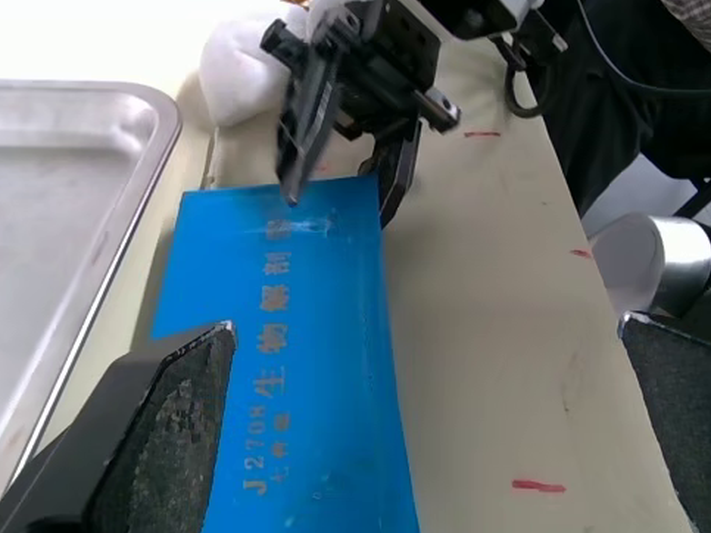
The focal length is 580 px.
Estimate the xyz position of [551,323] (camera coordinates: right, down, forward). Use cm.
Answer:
(7.8, 2.3, 22.9)

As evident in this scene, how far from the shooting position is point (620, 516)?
180mm

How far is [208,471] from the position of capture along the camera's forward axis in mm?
86

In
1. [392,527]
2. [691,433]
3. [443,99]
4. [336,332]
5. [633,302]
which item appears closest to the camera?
[691,433]

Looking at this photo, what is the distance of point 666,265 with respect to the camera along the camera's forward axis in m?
0.393

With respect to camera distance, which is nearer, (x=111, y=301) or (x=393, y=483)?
(x=393, y=483)

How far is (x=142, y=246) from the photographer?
0.854ft

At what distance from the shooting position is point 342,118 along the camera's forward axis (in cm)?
27.9

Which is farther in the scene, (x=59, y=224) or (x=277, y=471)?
(x=59, y=224)

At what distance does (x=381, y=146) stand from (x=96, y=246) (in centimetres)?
13.5

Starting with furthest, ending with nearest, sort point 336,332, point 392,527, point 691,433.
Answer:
point 336,332 > point 392,527 > point 691,433

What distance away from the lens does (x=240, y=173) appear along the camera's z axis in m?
0.306

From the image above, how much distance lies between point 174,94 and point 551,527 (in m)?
0.321

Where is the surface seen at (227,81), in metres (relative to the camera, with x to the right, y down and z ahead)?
(-0.066, -0.096, 0.305)

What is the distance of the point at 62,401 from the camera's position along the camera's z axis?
21.3 cm

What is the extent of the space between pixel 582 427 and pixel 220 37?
9.89 inches

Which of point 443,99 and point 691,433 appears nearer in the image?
point 691,433

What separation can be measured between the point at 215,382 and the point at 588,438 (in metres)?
0.152

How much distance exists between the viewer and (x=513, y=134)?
318 millimetres

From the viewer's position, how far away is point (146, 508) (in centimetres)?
6.5

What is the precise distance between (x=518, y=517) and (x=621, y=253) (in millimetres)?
332

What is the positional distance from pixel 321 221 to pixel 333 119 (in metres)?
0.042

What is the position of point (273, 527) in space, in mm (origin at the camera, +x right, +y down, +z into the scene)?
(-24, 77, 169)
